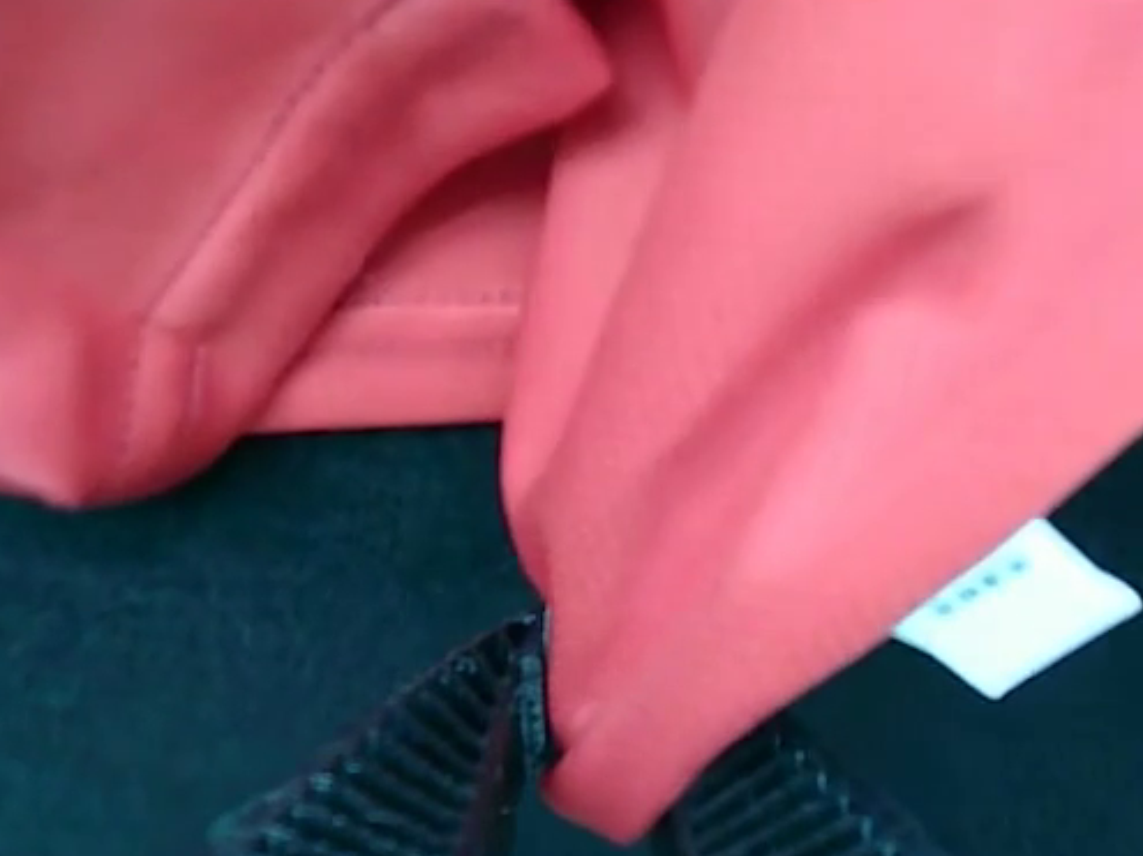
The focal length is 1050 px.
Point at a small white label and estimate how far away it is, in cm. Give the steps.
Location: (1033, 598)
Opposite edges: (952, 668), (1091, 561)
Size in the image = √((1091 − 952)² + (668 − 561)²) = 175 px
Physical size ≈ 2.6 cm
Distance from the camera = focal length × physical size / size in the image = 1050 × 2.6 / 175 = 15.6 cm
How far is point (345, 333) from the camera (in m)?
0.14
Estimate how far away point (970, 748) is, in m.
0.17
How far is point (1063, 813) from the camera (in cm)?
17.0
